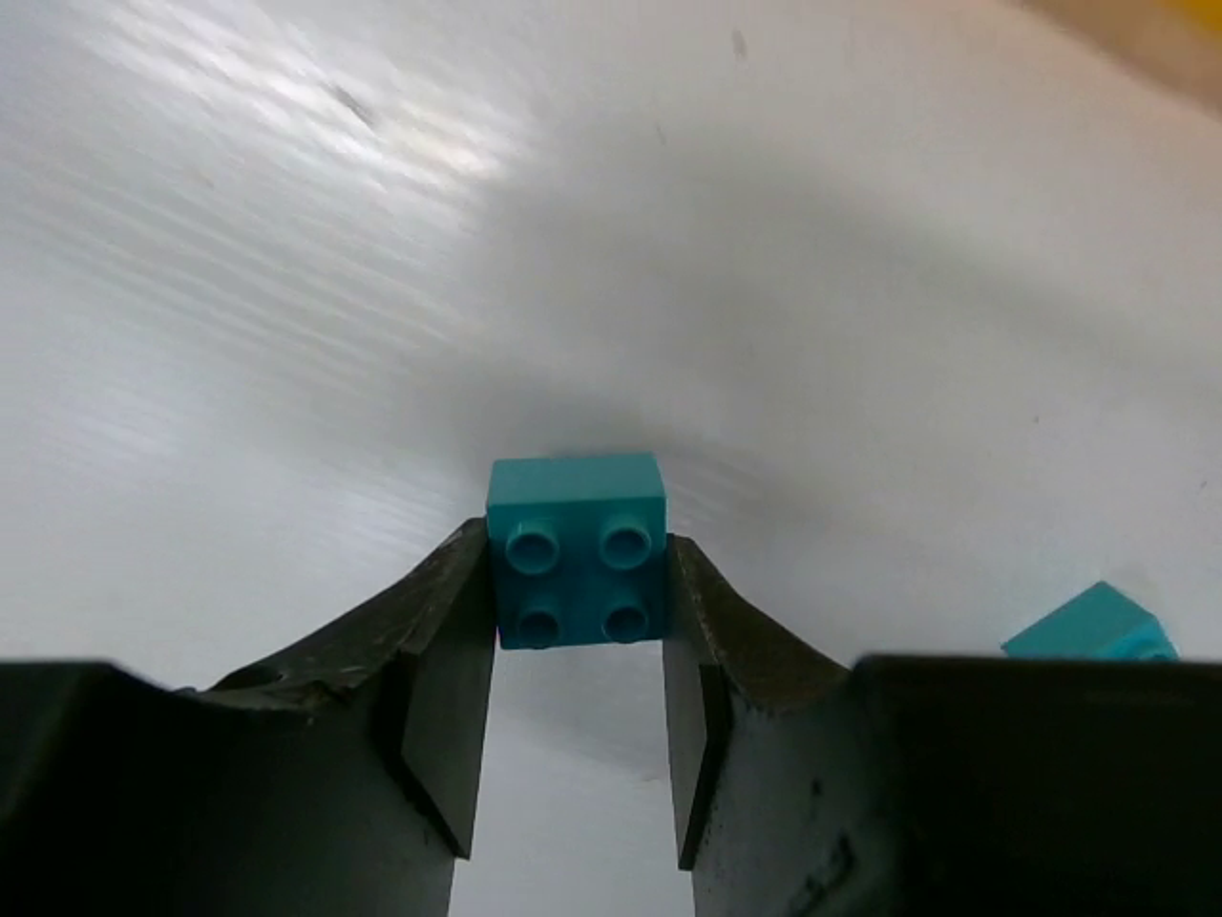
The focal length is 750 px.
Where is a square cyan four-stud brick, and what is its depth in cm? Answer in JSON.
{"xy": [575, 524], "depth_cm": 13.7}
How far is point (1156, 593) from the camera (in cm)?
19.1
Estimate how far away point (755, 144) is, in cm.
14.8
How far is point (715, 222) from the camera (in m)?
0.15
